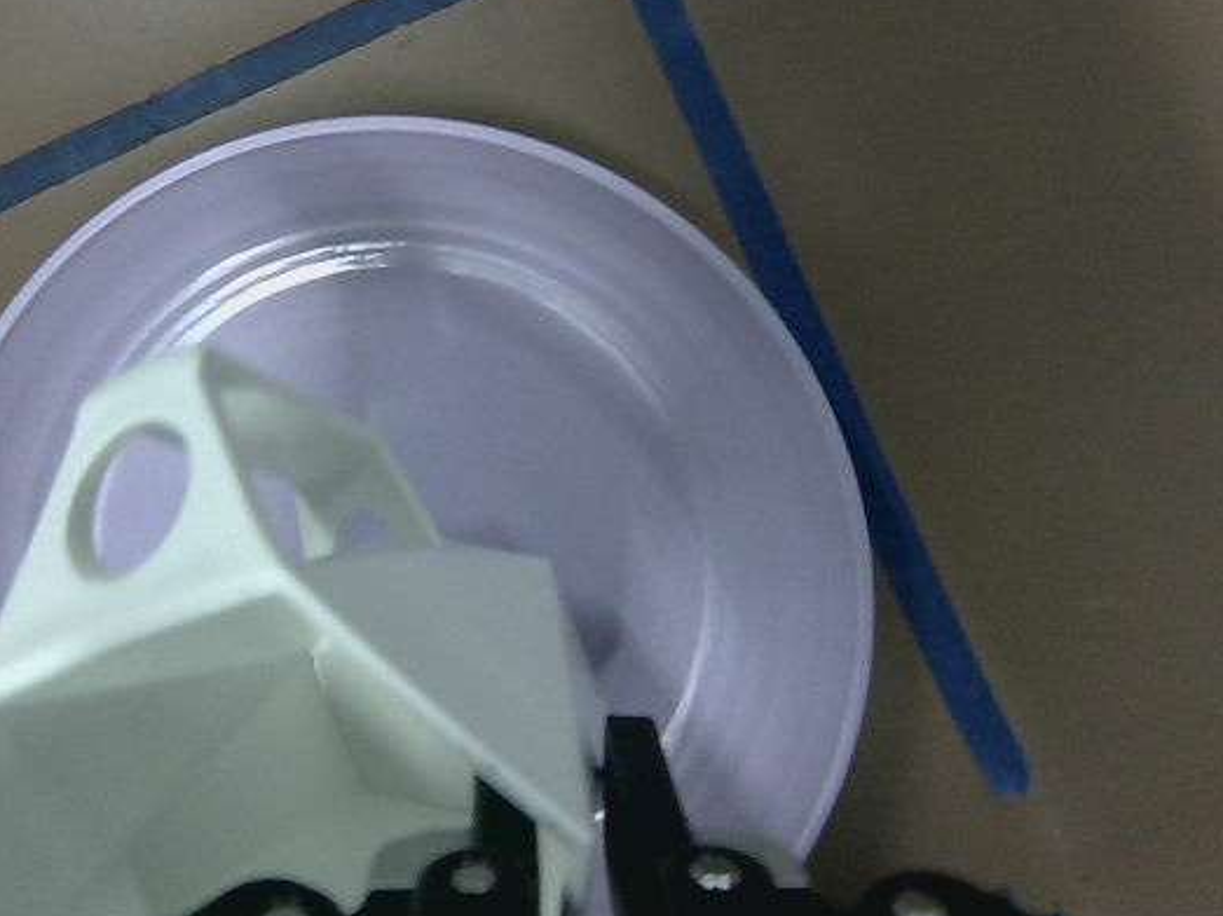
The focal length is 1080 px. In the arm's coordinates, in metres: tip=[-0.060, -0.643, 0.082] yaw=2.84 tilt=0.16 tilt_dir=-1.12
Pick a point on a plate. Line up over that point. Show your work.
Plate: at (589, 397)
Where the gripper would land: (572, 772)
Error right in the image ≈ 0.001 m
Error up in the image ≈ 0.056 m
Image right, in the arm's axes = (cos(yaw), sin(yaw)) = (cos(2.84), sin(2.84)) = (-0.955, 0.297)
Image up, in the arm's axes = (-sin(yaw), cos(yaw)) = (-0.297, -0.955)
Move = error right · image right + error up · image up = 0.001 · (-0.955, 0.297) + 0.056 · (-0.297, -0.955) = (-0.018, -0.053) m
New position = tip + move = (-0.060, -0.643) + (-0.018, -0.053) = (-0.078, -0.696) m
Distance to move = √((-0.018)² + (-0.053)²) = 0.056 m
Lined up before the move (within 0.02 m)? 0.056 ≥ 0.02, so no
